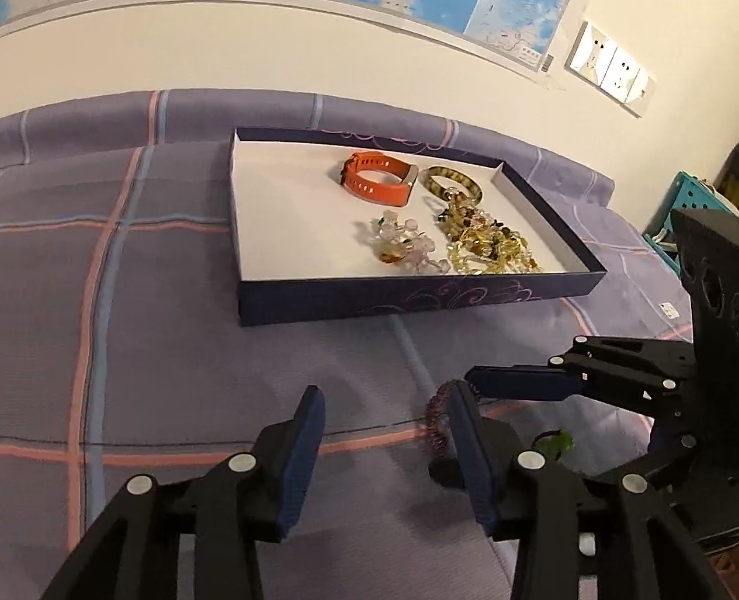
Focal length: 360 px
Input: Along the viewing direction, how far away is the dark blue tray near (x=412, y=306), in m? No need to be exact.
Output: 0.21 meters.
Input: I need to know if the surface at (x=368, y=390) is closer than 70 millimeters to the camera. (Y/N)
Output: N.
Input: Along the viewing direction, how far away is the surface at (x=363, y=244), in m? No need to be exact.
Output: 0.24 meters.
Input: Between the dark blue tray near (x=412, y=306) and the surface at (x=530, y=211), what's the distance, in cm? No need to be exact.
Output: 22 centimeters.
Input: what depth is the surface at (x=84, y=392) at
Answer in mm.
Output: 119 millimeters.
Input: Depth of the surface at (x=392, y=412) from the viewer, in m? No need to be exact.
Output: 0.16 meters.
